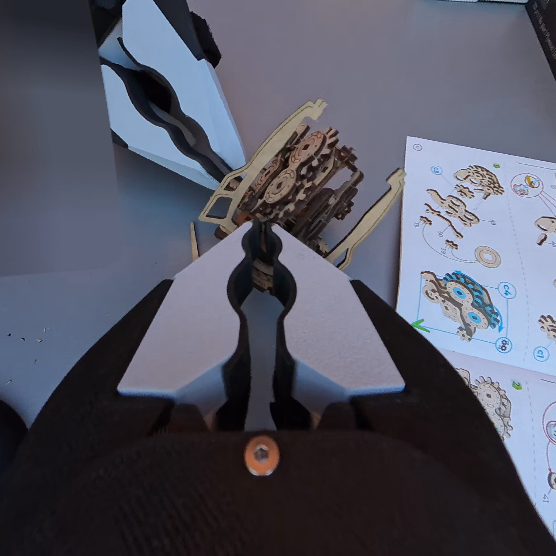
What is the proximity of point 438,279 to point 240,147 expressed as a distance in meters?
0.14

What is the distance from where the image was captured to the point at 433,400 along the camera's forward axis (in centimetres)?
6.6

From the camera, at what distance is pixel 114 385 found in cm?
6.7

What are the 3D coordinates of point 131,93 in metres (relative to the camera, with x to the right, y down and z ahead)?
(-0.076, -0.096, 0.142)

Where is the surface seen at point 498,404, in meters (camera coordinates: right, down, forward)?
(0.114, 0.064, 0.169)

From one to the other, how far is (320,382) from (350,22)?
1.094 feet

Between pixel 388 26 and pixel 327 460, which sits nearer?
pixel 327 460

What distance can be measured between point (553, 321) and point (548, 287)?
0.067 ft

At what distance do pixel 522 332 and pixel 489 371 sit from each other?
0.102 feet

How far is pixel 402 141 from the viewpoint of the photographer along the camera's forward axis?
0.22 m

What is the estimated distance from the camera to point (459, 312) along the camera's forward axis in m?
0.18

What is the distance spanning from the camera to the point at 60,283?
7.08 inches

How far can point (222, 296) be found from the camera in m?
0.09

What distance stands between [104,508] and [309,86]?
277 mm

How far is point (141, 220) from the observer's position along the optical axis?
0.20m

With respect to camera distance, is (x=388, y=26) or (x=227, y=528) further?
(x=388, y=26)

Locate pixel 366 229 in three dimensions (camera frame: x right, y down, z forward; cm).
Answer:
(4.3, -2.5, 14.6)

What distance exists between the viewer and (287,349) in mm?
75

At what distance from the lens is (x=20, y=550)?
0.04 m

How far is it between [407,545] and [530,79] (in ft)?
1.14
